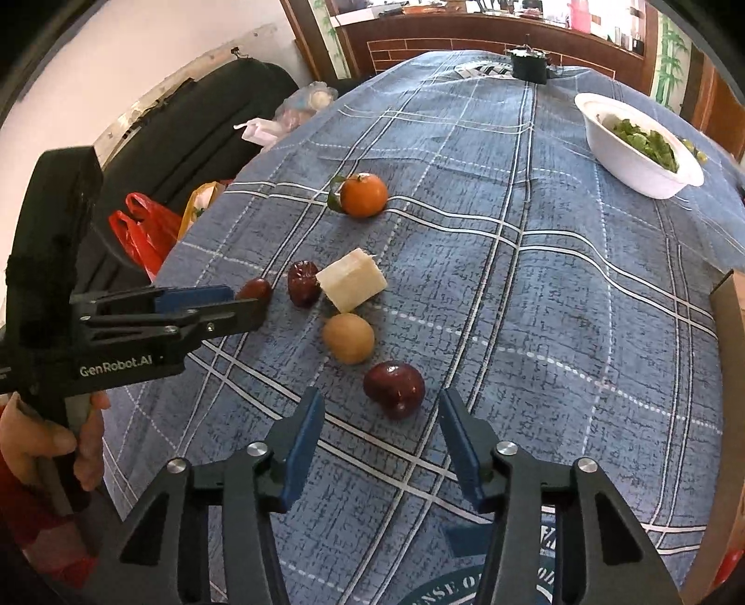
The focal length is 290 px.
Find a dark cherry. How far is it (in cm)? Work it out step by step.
Pixel: (394, 385)
Endpoints: (375, 365), (417, 408)
Apparent size = √((417 - 375)² + (408 - 365)²) = 60 px
Real size ≈ 2.9 cm
Depth = focal length · real size / apparent size = 290 · 2.9 / 60 = 14.0 cm
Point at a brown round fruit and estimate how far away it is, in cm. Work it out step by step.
Pixel: (348, 334)
Endpoints: (335, 315), (364, 360)
Apparent size = √((364 - 335)² + (360 - 315)²) = 54 px
Real size ≈ 2.8 cm
Depth = focal length · real size / apparent size = 290 · 2.8 / 54 = 15.0 cm
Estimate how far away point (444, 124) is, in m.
0.25
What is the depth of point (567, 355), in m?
0.13
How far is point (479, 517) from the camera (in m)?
0.11
